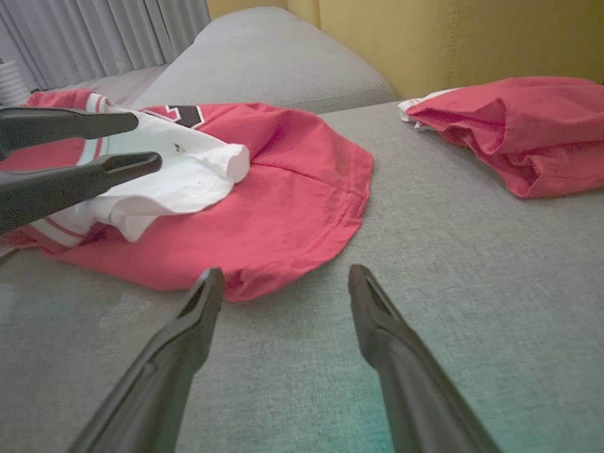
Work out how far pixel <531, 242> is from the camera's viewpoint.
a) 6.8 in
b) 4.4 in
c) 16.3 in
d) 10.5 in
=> a
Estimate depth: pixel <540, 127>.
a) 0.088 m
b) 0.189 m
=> b
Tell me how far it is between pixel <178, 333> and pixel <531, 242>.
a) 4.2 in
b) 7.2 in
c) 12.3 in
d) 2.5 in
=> b
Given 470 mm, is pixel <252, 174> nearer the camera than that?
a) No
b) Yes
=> b
